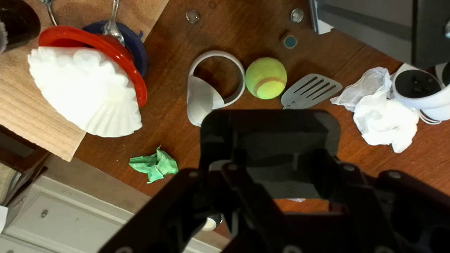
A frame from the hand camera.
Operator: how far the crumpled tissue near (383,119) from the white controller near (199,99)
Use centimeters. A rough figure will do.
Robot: 31cm
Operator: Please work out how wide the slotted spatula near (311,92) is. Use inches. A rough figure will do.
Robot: 4in
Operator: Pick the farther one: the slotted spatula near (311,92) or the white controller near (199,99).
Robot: the slotted spatula
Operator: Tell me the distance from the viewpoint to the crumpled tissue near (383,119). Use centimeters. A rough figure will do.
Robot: 43cm
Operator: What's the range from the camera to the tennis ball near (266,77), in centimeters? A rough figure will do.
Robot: 36cm
